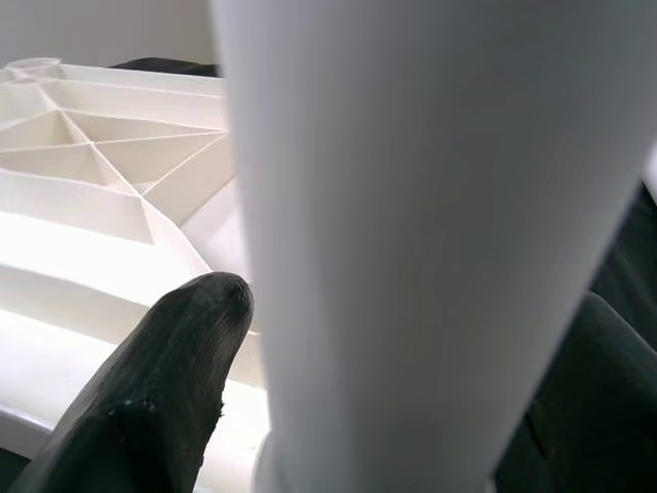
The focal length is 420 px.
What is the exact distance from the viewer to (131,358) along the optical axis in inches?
2.42

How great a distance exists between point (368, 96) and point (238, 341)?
5.3 centimetres

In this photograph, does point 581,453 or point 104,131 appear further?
point 104,131

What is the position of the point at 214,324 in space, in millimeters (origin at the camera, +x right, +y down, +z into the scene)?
(-20, 15, 74)

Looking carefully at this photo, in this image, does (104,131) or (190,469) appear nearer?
(190,469)

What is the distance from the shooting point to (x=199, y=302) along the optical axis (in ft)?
0.24

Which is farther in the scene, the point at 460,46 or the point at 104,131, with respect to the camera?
the point at 104,131

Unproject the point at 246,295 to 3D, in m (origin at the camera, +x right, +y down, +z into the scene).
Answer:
(-0.017, 0.011, 0.085)

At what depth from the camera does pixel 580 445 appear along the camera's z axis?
66 mm

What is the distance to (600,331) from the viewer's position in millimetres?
67

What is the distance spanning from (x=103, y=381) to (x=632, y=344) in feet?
0.26

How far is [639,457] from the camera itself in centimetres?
6.2

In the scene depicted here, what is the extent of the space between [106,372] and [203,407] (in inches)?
0.63

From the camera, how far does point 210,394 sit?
0.230 ft

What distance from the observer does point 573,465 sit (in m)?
0.07

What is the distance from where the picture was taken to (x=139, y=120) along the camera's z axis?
0.36 meters

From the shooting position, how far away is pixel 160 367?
61 mm

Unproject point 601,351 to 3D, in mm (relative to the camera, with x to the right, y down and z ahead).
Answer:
(43, 18, 66)

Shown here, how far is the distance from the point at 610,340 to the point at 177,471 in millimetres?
69
